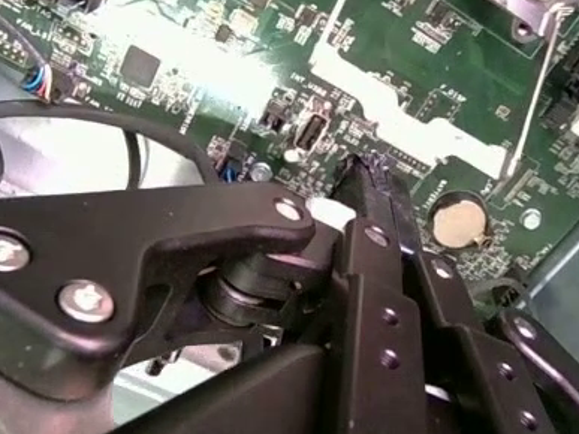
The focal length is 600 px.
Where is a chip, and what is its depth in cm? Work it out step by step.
Pixel: (141, 66)
Edges: (123, 60), (156, 74)
Size in the image = √((156 − 123)² + (74 − 60)²) = 36 px
Physical size ≈ 1.2 cm
Depth = focal length × physical size ÷ size in the image = 600 × 1.2 ÷ 36 = 20.0 cm
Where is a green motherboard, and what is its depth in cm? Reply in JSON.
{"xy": [174, 9], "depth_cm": 18.8}
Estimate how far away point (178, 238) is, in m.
0.094
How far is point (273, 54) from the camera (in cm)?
19.5
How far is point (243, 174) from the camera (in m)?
0.217
